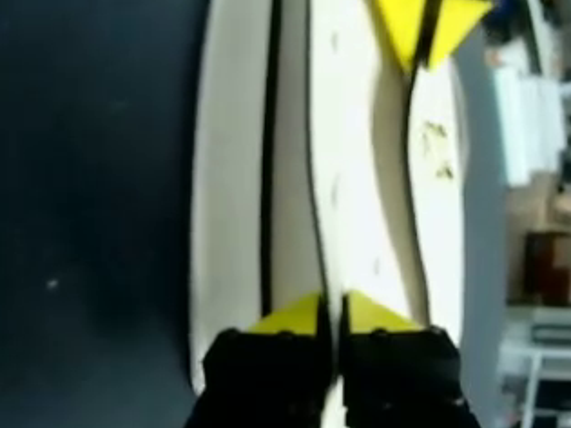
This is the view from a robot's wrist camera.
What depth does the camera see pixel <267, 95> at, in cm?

14.4 centimeters

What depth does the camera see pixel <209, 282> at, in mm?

132 millimeters

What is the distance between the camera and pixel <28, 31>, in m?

0.082 meters

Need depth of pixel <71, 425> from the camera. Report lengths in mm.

94 millimeters

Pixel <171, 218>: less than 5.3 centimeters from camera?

no

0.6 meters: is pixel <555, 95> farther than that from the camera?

yes

